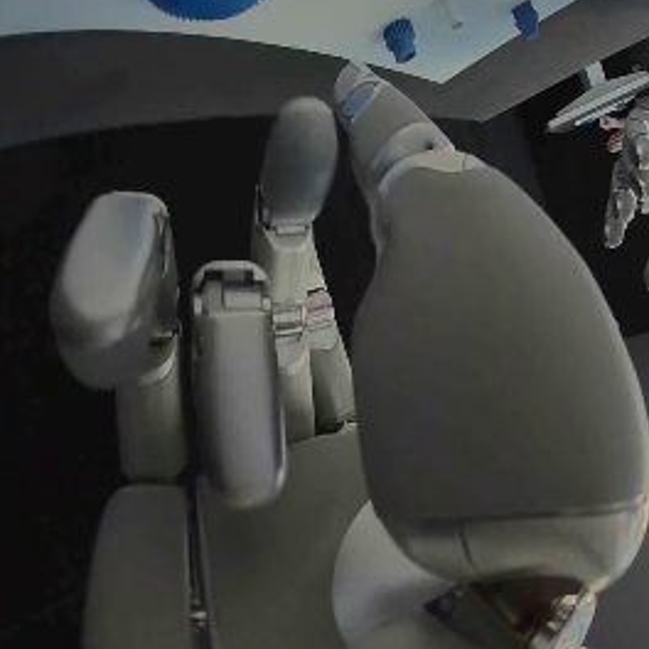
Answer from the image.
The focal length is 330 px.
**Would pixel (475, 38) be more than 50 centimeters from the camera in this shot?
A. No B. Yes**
A

